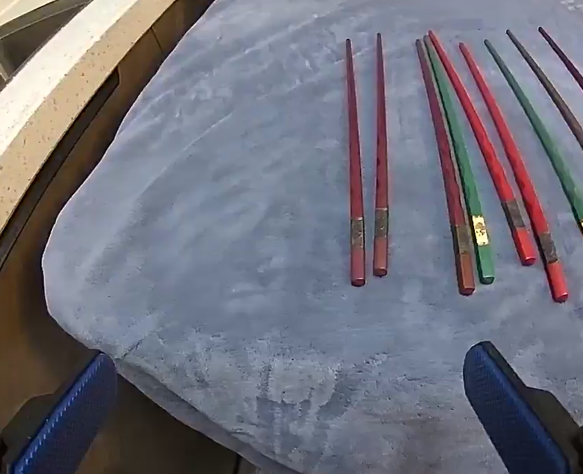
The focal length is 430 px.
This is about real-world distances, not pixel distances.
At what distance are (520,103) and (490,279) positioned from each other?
153 millimetres

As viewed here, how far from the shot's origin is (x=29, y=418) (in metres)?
0.074

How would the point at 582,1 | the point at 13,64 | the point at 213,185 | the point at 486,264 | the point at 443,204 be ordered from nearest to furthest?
1. the point at 486,264
2. the point at 443,204
3. the point at 213,185
4. the point at 582,1
5. the point at 13,64

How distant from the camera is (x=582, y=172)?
0.740ft

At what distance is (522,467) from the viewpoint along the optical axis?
7.3cm

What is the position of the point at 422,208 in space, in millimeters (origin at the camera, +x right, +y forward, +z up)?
(75, 237, 16)

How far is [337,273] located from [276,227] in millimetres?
49

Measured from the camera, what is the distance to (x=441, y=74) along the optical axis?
29.9 cm

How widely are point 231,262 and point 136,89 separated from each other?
306 millimetres

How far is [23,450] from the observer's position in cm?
6.4

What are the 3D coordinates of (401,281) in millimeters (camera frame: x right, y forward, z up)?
(57, 214, -23)

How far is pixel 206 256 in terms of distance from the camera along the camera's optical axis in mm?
251

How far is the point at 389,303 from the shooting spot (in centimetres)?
20.9

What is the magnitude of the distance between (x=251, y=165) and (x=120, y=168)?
0.354ft

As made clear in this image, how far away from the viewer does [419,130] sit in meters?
0.273

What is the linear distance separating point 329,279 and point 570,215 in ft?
0.482

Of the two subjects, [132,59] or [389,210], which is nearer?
[389,210]

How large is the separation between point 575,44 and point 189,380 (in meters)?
0.418

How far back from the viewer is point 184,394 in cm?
23.9

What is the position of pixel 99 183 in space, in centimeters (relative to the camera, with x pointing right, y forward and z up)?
(-14.6, 30.0, 4.0)

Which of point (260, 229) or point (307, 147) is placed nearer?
point (260, 229)

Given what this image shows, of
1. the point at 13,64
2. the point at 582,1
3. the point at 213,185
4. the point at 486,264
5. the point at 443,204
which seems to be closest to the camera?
the point at 486,264

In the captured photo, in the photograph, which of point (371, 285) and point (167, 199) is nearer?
point (371, 285)
